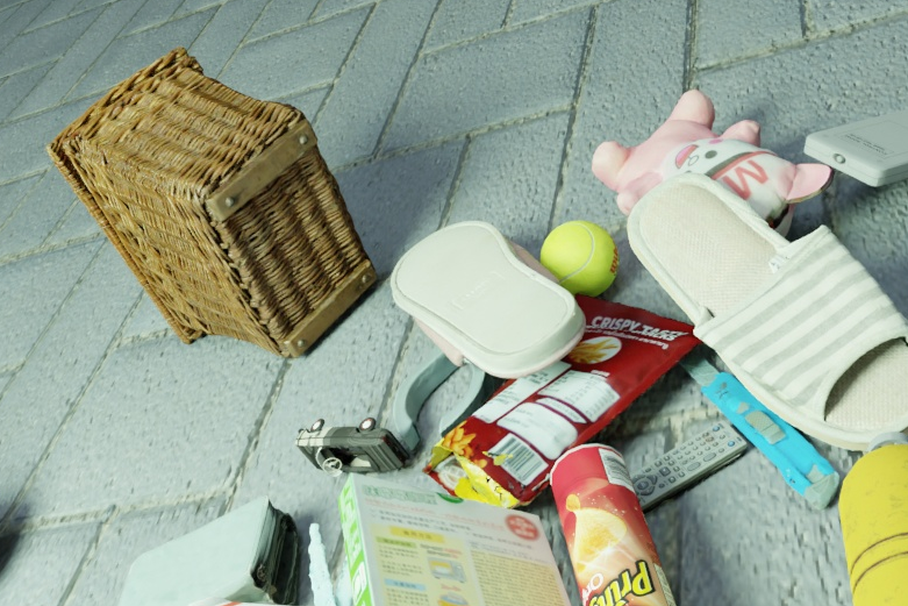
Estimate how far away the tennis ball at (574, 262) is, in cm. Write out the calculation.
Edge pixels: (539, 258), (618, 258)
True span parallel to the image plane: about 6.6 cm
Apparent span = 618 - 539 = 79 px
Focal length: about 1070 px
Distance from the camera = focal length * true span / apparent span = 1070 * 6.6 / 79 = 89.4 cm
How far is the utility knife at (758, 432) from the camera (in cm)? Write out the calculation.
Edge pixels: (693, 351), (833, 499)
True span parallel to the image plane: about 13.8 cm
Apparent span = sqrt((833 - 693)^2 + (499 - 351)^2) = 204 px
Distance from the camera = focal length * true span / apparent span = 1070 * 13.8 / 204 = 72.4 cm
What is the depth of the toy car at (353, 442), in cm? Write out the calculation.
Edge pixels: (297, 448), (405, 446)
True span parallel to the image plane: about 8.4 cm
Apparent span = sqrt((405 - 297)^2 + (448 - 446)^2) = 108 px
Distance from the camera = focal length * true span / apparent span = 1070 * 8.4 / 108 = 83.2 cm
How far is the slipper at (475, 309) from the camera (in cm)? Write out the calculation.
Edge pixels: (422, 239), (548, 365)
True span parallel to the image plane: about 14.2 cm
Apparent span = sqrt((548 - 422)^2 + (365 - 239)^2) = 178 px
Distance from the camera = focal length * true span / apparent span = 1070 * 14.2 / 178 = 85.4 cm
